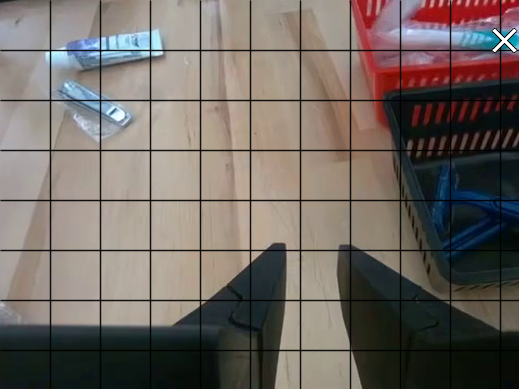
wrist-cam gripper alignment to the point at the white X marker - right: 0.115 metres, up: 0.070 metres
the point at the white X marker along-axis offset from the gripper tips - 0.123 metres
